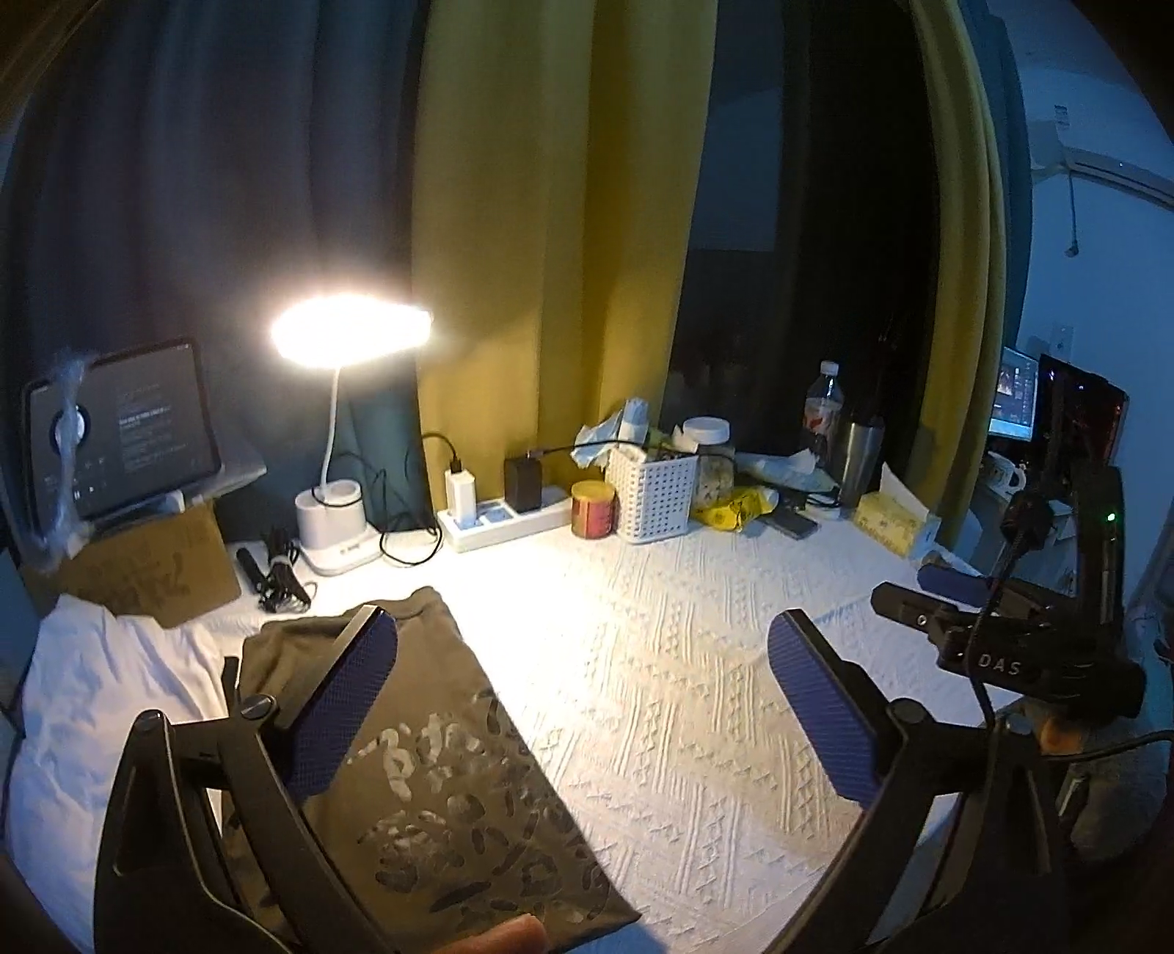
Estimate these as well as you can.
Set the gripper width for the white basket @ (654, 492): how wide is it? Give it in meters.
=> That'd be about 0.099 m.
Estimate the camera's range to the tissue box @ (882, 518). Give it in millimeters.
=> It's 571 mm away.
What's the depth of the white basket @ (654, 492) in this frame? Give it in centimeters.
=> 55.6 cm from the camera.
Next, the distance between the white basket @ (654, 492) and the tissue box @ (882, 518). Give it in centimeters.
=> It comes to 36.3 cm.
